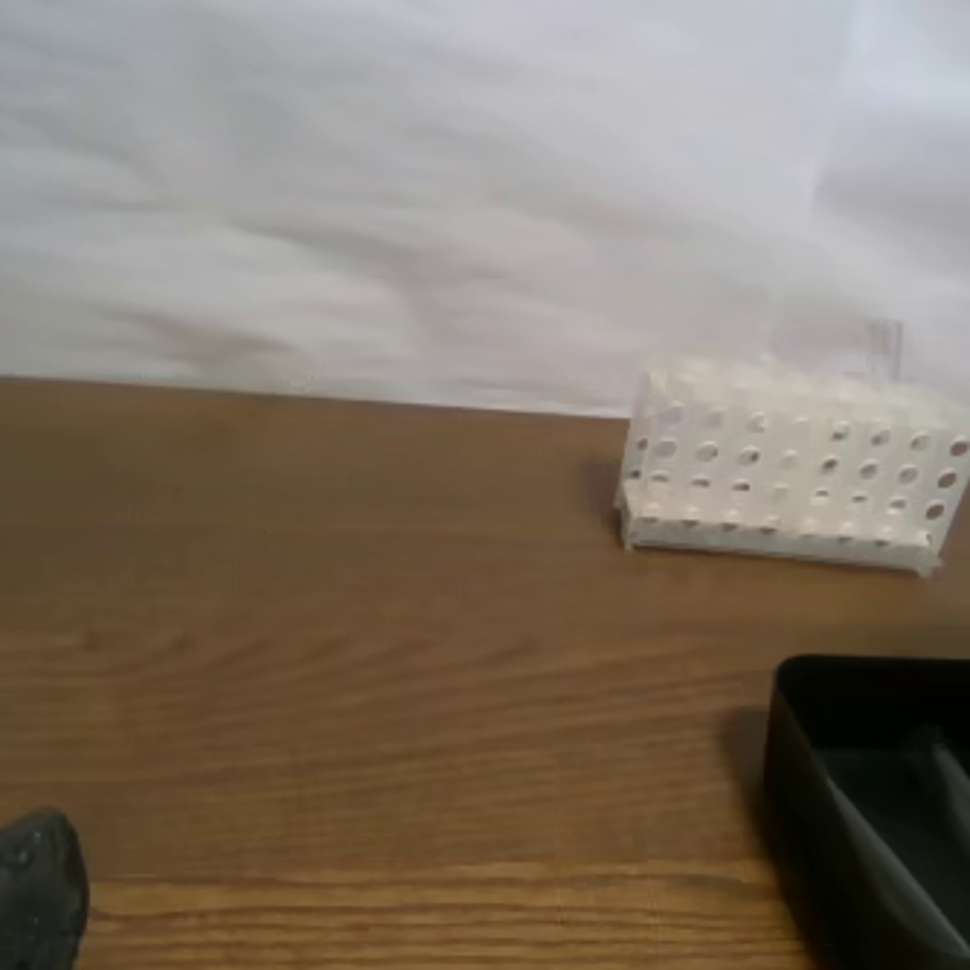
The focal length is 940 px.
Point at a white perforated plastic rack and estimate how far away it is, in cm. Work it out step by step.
Position in the image: (797, 466)
Endpoints: (627, 448), (965, 481)
Size in pixels = √((965 - 627)² + (481 - 448)²) = 340 px
Real size ≈ 18.3 cm
Depth = focal length × real size / size in pixels = 940 × 18.3 / 340 = 50.6 cm
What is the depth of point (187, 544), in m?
0.460
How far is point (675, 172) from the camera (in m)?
0.584
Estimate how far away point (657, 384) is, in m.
0.488
